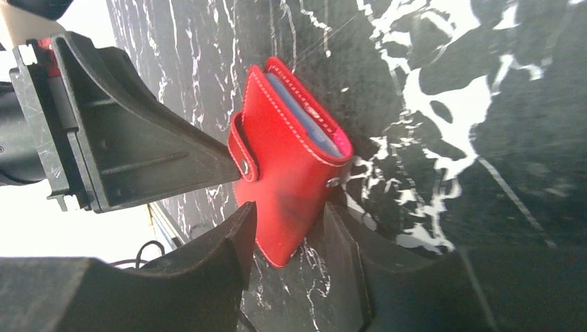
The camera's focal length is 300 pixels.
| tool tip to the pale blue credit card near 314,131 | 1.6in |
| distance from fingertips to the wallet near 290,148 | 1.2in |
